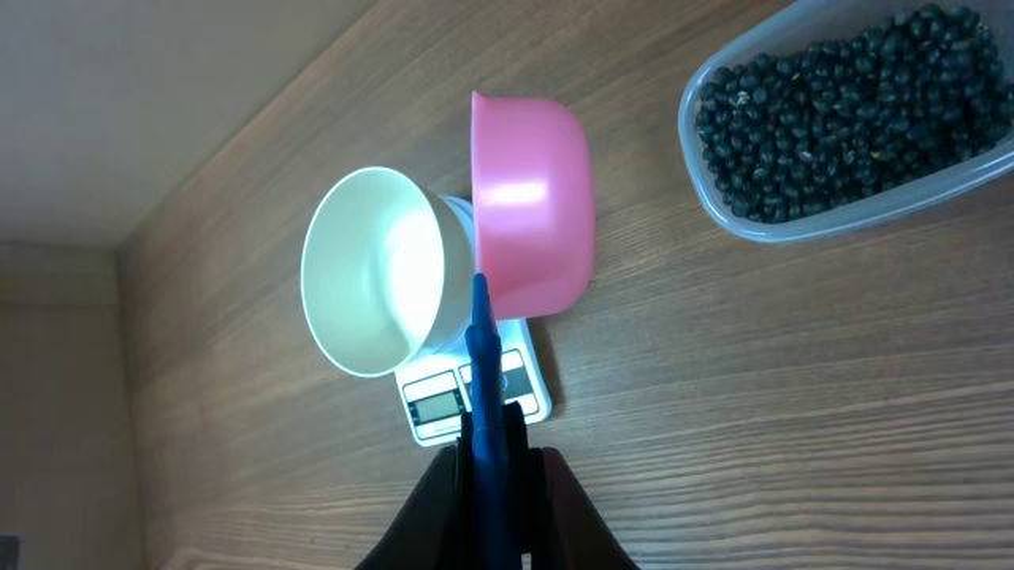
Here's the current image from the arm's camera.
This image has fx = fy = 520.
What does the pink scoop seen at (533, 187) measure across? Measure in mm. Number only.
34
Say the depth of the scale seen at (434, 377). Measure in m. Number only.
0.470
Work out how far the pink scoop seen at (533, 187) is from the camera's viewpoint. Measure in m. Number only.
0.137
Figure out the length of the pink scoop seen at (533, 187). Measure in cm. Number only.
6.3
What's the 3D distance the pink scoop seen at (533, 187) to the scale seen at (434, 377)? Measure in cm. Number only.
35.7
